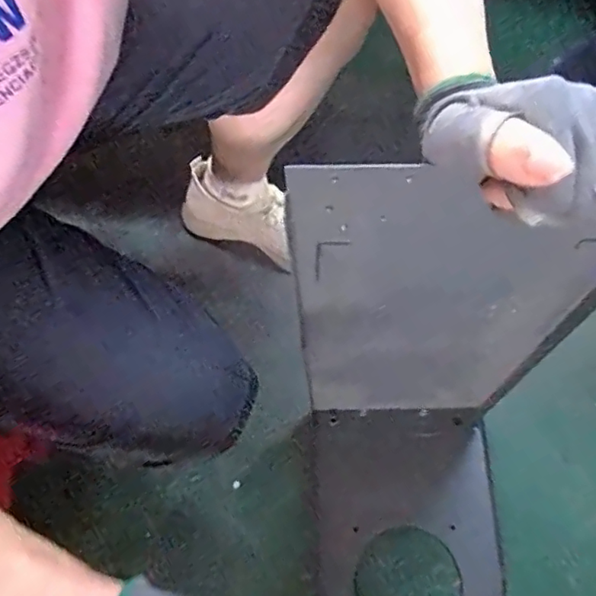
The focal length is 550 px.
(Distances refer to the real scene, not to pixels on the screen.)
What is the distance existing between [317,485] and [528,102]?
1.670 ft

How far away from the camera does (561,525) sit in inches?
23.12

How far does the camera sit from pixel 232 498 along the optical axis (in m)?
0.614

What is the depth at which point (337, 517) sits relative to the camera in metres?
0.611

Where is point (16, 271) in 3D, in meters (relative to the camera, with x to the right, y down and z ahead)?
(-0.200, -0.019, 0.400)

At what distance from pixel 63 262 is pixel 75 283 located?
0.023 m

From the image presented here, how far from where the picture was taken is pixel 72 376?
40.2cm

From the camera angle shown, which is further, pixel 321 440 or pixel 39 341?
pixel 321 440

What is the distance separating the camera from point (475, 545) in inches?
22.47

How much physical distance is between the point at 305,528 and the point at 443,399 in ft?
0.686

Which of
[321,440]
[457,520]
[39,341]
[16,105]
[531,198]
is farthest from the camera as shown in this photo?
[321,440]

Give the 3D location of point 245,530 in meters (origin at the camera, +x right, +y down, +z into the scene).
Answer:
(-0.056, 0.253, 0.599)

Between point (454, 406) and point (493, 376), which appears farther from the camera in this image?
point (454, 406)

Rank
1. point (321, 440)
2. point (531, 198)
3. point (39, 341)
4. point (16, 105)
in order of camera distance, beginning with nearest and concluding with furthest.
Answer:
point (531, 198) < point (16, 105) < point (39, 341) < point (321, 440)

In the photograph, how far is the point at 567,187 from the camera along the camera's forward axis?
213mm

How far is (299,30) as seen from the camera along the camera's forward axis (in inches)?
15.10

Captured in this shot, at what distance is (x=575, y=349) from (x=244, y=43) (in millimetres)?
542

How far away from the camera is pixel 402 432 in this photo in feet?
2.077

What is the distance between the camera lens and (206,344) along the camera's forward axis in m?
0.420

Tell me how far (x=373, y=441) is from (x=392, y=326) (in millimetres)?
262

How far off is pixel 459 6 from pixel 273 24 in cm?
14.7

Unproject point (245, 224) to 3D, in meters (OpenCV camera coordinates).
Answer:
(-0.066, -0.093, 0.694)
